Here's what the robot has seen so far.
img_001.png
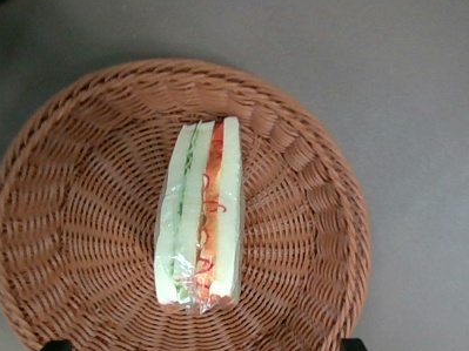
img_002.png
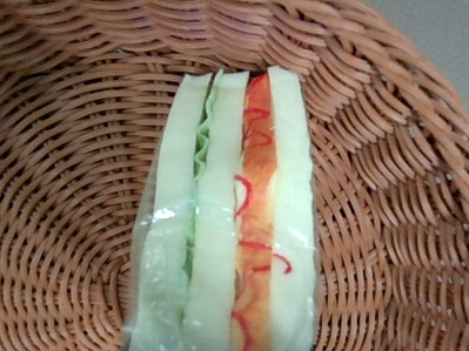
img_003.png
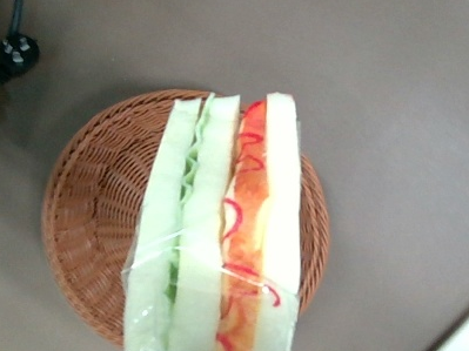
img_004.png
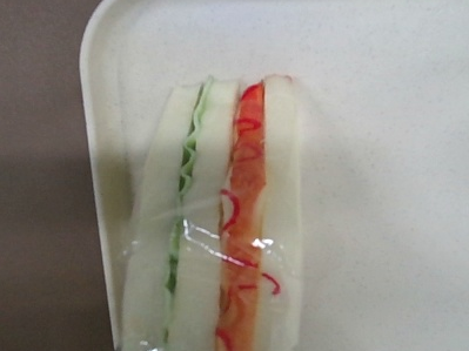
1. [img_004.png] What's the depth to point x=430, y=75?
About 18.0 cm.
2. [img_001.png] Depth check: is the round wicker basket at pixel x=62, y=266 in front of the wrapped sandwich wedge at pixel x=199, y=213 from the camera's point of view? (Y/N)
N
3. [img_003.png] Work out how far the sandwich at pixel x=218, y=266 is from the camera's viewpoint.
It's roughly 11.8 cm from the lens.
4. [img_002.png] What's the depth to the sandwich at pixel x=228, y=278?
The camera is 12.1 cm from the sandwich at pixel x=228, y=278.
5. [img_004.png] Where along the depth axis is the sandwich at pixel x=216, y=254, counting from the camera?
The sandwich at pixel x=216, y=254 sits about 13.1 cm away.
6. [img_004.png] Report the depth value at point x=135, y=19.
Close to 19.2 cm.
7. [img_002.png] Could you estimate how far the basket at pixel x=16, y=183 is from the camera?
Approximately 20.8 cm.
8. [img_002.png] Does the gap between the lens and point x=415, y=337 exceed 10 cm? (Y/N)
Y
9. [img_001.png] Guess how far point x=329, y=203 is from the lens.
Estimated at 35.0 cm.
